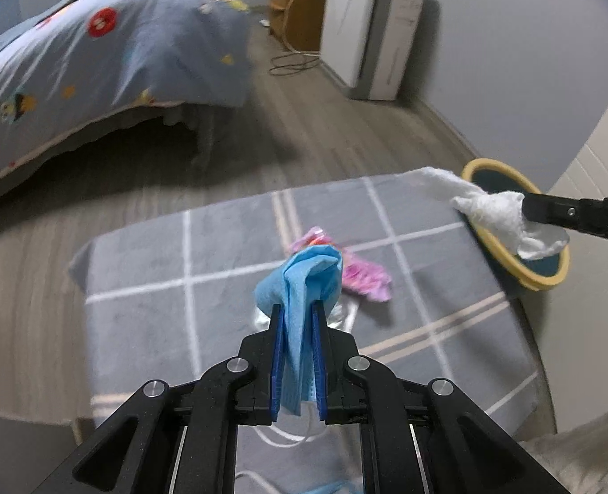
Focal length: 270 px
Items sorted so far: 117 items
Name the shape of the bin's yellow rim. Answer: Round, seen as an oval
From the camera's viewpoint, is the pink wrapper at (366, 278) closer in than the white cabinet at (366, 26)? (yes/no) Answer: yes
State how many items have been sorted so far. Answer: 117 items have been sorted so far.
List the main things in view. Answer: Gripper, blue material, pink wrapper, checked cloth, bed, bin
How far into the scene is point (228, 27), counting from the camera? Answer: Point (228, 27) appears at a camera distance of 43.7 centimeters.
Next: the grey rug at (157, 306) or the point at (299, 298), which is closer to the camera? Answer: Between the grey rug at (157, 306) and the point at (299, 298), the one closer to the camera is the point at (299, 298).
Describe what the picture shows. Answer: A black gripper holds a piece of light blue material above a grey checked cloth in a room with a bed, while another arm at the right holds something white near a bin.
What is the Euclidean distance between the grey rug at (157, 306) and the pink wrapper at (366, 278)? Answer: Straight-line distance, the grey rug at (157, 306) to the pink wrapper at (366, 278): 22.4 centimeters.
